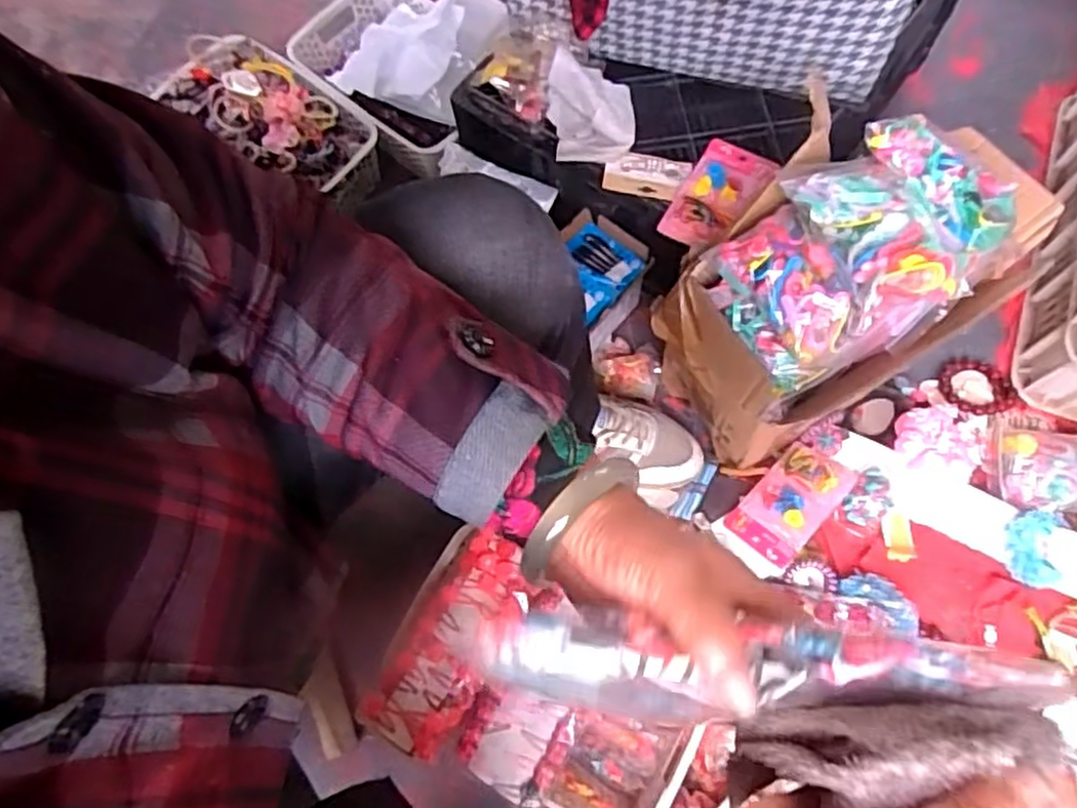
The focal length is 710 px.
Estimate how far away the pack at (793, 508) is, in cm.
78.1
